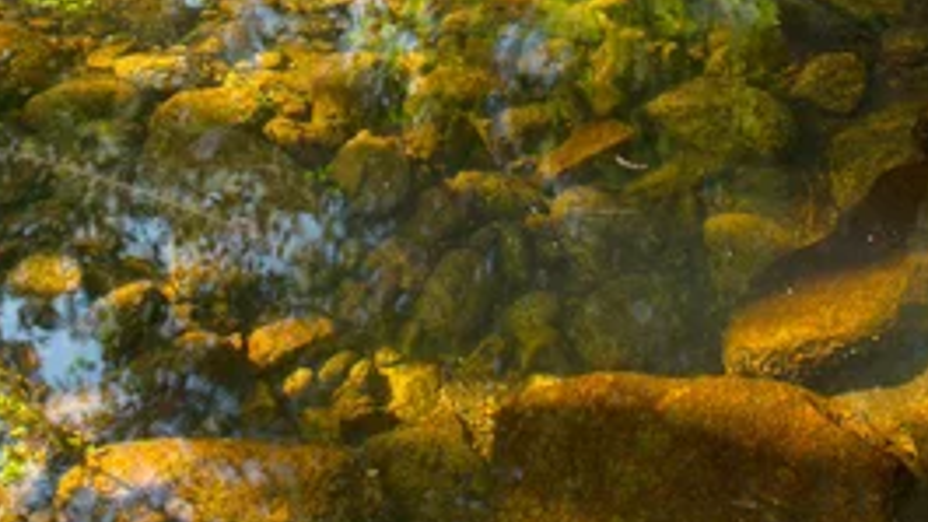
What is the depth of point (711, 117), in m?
2.70
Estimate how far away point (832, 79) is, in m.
2.80
